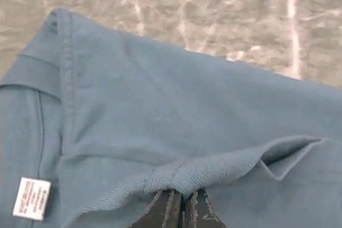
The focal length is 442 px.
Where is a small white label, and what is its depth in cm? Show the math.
Location: (33, 198)
Endpoints: (27, 218), (35, 180)
Size in pixels = √((35 - 27)² + (218 - 180)²) = 39 px
Real size ≈ 2.6 cm
Depth = focal length × real size / size in pixels = 442 × 2.6 / 39 = 29.5 cm
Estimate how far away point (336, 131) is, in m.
0.337
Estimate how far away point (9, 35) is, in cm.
32.4
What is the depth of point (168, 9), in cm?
34.7
